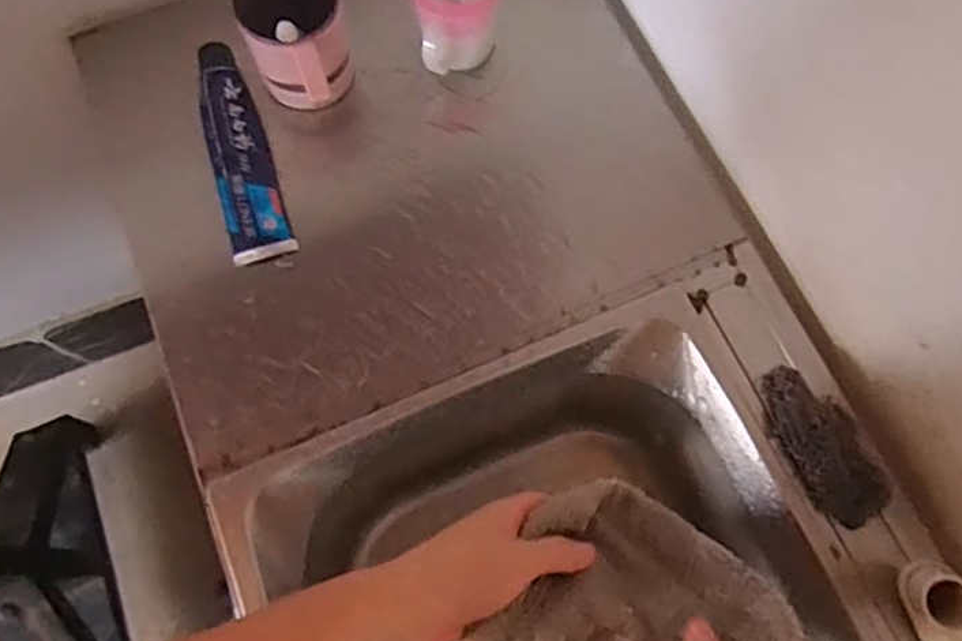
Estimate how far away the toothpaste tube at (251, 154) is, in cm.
64.3
